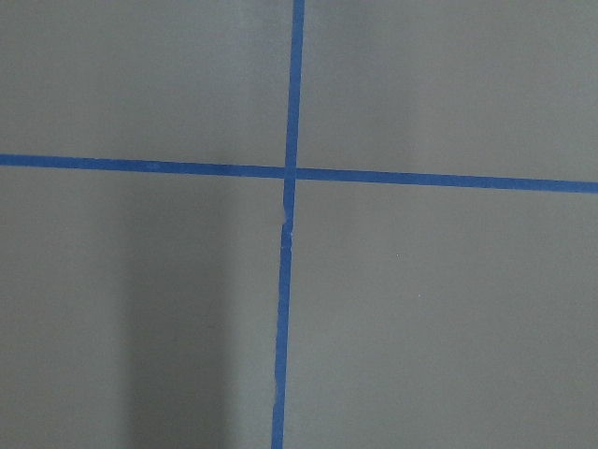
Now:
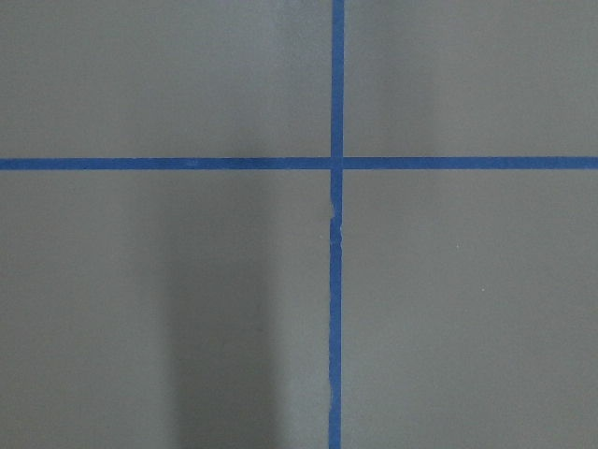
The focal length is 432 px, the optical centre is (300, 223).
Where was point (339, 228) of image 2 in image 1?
[290, 234]
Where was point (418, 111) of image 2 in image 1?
[367, 129]
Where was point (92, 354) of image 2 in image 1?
[48, 345]
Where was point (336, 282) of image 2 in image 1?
[285, 284]
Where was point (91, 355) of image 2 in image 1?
[46, 346]
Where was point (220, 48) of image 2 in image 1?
[185, 59]
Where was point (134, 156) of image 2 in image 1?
[97, 157]
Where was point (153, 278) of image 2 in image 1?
[111, 274]
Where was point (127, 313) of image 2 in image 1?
[84, 307]
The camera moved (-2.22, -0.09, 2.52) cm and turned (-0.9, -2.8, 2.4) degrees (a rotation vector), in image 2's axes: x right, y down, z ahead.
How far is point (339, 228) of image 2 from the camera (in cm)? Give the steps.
Same point in image 1: (290, 234)
Lens distortion: small
Corrected for the turn = (290, 234) rotated by (0.9, 2.8, -2.4) degrees = (311, 227)
Disparity in x = 311 - 339 = -28 px
Pixels from centre = 311 - 300 = 11 px
Depth = (focal length * move right - pixels from centre * move ahead) / disparity = (432 * (-2.22) - 11 * 2.52) / (-28) = (-959.04 - 27.72) / (-28) = -986.76 / (-28) = 35.2 cm
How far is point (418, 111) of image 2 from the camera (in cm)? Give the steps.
Same point in image 1: (367, 129)
Lens distortion: small
Corrected for the turn = (367, 129) rotated by (0.9, 2.8, -2.4) degrees = (385, 118)
Disparity in x = 385 - 418 = -33 px
Pixels from centre = 385 - 300 = 85 px
Depth = (focal length * move right - pixels from centre * move ahead) / disparity = (432 * (-2.22) - 85 * 2.52) / (-33) = (-959.04 - 214.2) / (-33) = -1173.24 / (-33) = 35.6 cm
